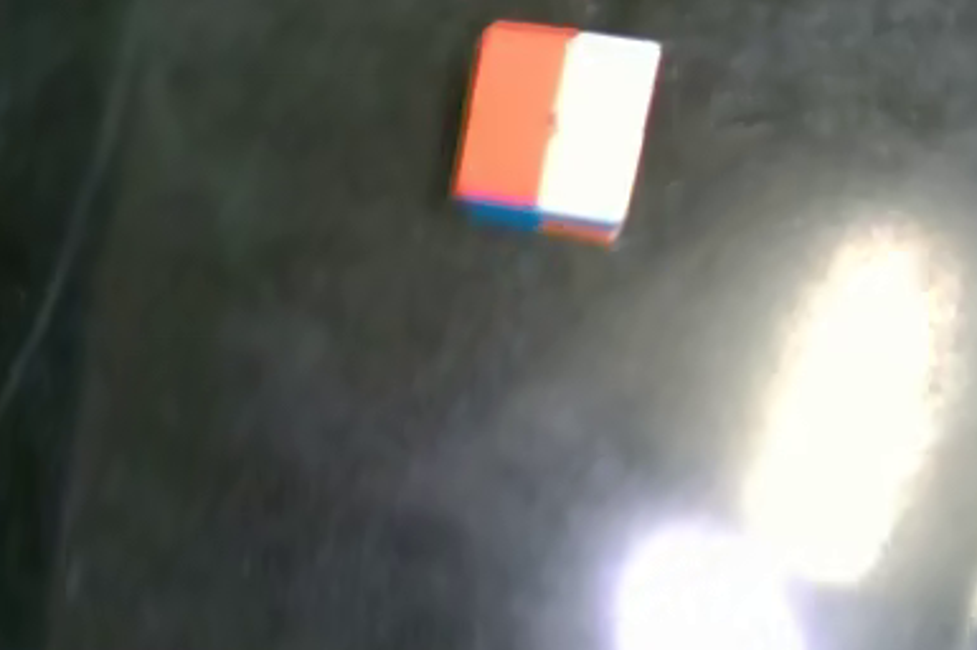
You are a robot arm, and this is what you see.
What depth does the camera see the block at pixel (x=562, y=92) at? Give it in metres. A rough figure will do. 0.26 metres
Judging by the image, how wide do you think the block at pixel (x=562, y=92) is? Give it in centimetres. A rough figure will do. 6 centimetres
